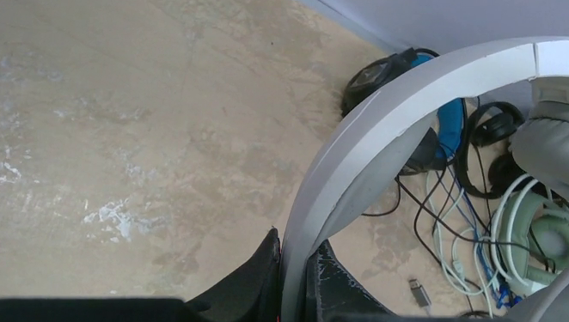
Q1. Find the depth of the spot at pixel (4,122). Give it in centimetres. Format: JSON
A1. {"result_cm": 37.5}

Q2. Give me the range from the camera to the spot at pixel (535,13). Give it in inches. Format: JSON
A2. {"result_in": 17.3}

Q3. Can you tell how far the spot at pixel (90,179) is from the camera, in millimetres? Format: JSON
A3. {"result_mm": 395}

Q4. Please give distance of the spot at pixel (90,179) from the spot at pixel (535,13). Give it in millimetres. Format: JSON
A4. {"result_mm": 554}

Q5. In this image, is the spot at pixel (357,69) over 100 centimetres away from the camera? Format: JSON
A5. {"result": false}

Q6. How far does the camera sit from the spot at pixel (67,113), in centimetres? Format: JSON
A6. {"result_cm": 39.5}

